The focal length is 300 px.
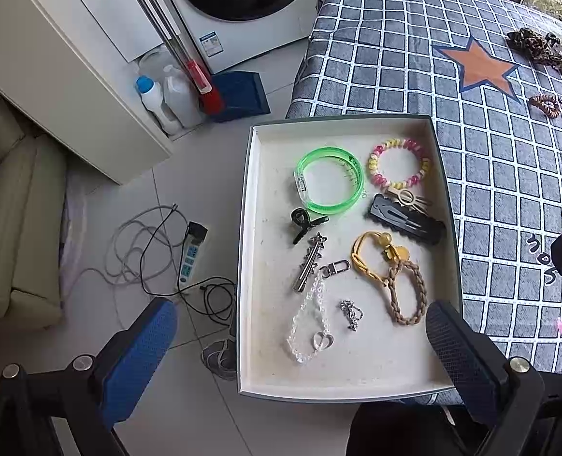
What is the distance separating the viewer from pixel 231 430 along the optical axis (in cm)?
76.9

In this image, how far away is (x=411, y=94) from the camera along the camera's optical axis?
344mm

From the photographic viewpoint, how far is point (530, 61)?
1.058 feet

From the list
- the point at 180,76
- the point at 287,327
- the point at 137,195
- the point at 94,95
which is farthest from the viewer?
the point at 137,195

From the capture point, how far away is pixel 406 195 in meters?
0.304

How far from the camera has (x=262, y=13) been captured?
92.2 cm

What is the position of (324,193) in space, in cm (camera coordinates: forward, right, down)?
(32.4, 4.8, -3.8)

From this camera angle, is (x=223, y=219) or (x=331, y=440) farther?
(x=223, y=219)

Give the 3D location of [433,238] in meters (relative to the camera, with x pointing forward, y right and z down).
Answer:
(0.278, 0.156, 0.012)

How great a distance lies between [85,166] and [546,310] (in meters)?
1.632

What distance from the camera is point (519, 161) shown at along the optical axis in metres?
0.288

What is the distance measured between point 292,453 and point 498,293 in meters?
0.791

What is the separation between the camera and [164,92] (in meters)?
0.957

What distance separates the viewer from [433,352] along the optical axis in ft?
0.834

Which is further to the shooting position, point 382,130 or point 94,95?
point 94,95

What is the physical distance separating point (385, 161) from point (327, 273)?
0.472 feet

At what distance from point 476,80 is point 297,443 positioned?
0.977m

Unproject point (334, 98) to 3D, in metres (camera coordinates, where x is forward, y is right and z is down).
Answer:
(0.366, 0.069, -0.172)

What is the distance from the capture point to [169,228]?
1.008 m

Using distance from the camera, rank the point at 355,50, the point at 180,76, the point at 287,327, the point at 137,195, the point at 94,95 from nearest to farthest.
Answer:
the point at 287,327 → the point at 355,50 → the point at 94,95 → the point at 180,76 → the point at 137,195

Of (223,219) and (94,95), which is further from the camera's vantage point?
(223,219)

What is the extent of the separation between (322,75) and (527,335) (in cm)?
42.1

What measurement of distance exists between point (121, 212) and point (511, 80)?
4.155 ft
